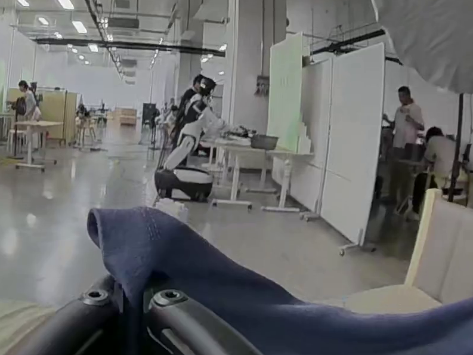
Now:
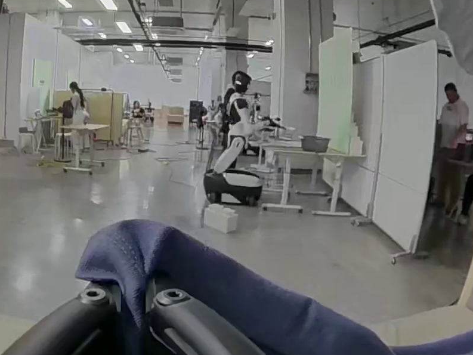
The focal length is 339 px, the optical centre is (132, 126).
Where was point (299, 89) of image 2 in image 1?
[250, 91]
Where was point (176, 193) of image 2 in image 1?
[128, 190]
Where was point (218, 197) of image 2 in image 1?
[168, 193]
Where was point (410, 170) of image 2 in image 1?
[357, 167]
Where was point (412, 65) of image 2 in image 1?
[360, 67]
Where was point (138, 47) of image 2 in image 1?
[93, 48]
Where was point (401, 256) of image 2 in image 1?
[349, 248]
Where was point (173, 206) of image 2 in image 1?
[124, 201]
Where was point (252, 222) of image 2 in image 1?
[201, 216]
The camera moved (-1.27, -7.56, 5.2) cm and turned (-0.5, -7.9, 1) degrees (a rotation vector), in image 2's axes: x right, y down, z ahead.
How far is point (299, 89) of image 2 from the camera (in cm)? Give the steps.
In image 1: (250, 91)
Lens distortion: too large to triangulate
Depth by eye ≈ 542.2 cm
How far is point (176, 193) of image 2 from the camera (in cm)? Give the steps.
In image 1: (128, 190)
Lens distortion: small
With the camera's turn undone = (128, 190) rotated by (0.5, 7.9, -1) degrees = (176, 187)
Parallax in y = 187 - 193 = -6 px, too small to triangulate
Depth by eye ≈ 433.7 cm
